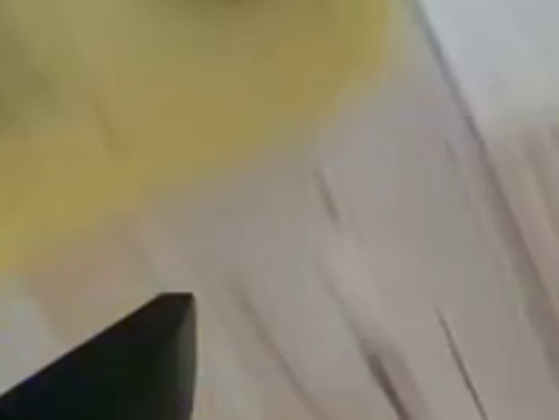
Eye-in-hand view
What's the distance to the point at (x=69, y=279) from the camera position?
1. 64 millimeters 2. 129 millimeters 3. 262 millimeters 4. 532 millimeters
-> 3. 262 millimeters
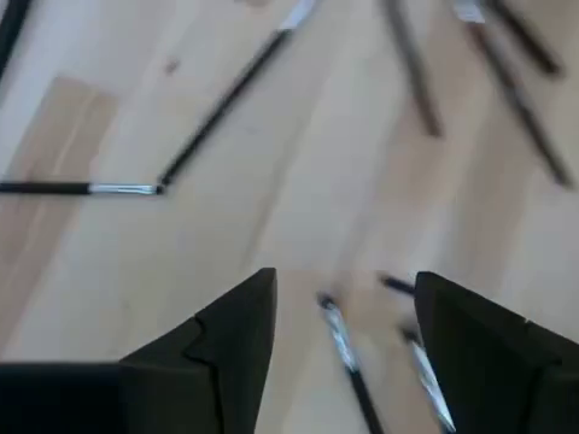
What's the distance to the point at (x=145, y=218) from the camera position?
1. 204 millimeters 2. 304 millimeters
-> 1. 204 millimeters
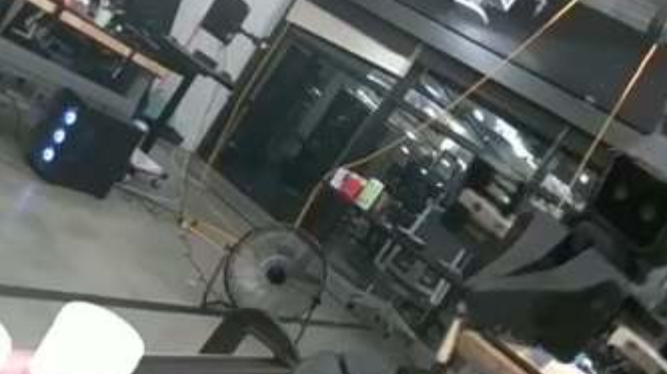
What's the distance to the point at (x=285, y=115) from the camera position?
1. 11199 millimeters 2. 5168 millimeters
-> 2. 5168 millimeters
